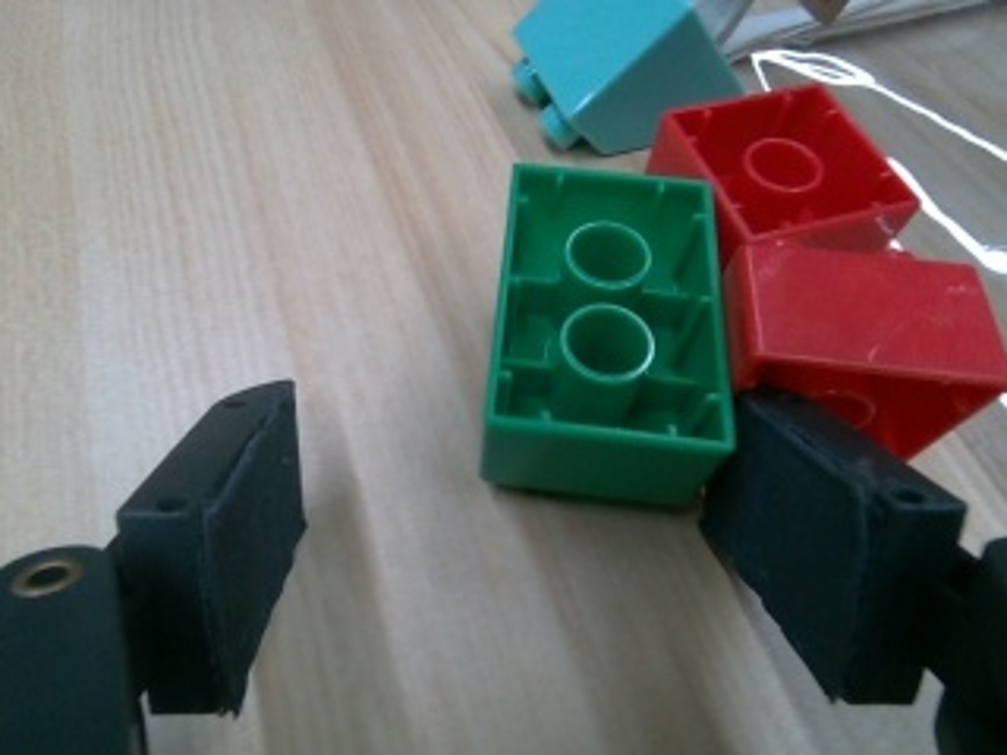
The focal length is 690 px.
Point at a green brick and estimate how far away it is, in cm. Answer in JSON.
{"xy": [608, 401], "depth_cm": 8.3}
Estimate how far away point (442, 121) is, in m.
0.15
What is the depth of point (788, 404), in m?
0.08
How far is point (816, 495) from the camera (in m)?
0.07
